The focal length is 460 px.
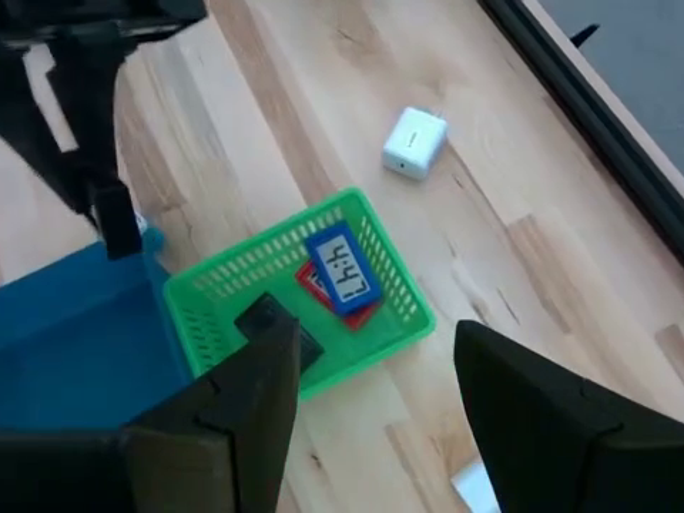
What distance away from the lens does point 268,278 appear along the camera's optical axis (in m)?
0.36

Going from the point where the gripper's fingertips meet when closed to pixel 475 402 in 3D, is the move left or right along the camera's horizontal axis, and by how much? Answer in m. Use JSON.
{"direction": "right", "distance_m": 0.018}

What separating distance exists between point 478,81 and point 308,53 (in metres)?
0.16

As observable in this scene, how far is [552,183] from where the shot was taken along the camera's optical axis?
372 millimetres

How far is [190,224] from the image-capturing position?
0.39 meters

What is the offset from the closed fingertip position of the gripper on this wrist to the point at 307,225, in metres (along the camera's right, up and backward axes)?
(-0.034, 0.041, -0.222)

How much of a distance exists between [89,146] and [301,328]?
0.18 meters

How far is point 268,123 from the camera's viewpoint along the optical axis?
0.41 m

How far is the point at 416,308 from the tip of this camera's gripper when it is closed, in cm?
19.8

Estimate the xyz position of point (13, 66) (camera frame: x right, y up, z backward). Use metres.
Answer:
(-0.141, 0.082, -0.196)

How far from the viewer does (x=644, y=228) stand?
35.4 centimetres

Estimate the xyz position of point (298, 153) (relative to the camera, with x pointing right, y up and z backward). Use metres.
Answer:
(-0.038, 0.089, -0.402)

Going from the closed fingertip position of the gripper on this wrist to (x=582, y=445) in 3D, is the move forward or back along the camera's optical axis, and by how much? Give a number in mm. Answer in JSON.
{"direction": "back", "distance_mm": 49}

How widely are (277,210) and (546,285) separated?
21.9 centimetres

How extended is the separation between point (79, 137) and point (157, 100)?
0.733ft

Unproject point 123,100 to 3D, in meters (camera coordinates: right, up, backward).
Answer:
(-0.209, 0.149, -0.439)

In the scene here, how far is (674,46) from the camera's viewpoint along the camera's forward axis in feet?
4.69

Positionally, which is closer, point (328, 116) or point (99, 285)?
point (99, 285)

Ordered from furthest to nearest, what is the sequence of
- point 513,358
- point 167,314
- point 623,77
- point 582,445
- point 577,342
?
1. point 623,77
2. point 577,342
3. point 167,314
4. point 513,358
5. point 582,445

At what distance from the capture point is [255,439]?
0.227 feet

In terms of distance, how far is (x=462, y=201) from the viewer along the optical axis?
37.5 cm

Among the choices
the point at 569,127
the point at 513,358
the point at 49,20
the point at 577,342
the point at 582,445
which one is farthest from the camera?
the point at 569,127

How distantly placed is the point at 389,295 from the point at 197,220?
0.17 m

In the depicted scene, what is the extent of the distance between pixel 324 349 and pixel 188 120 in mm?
247

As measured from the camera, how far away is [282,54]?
17.23 inches

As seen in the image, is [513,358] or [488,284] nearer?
[513,358]

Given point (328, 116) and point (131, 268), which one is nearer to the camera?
point (131, 268)
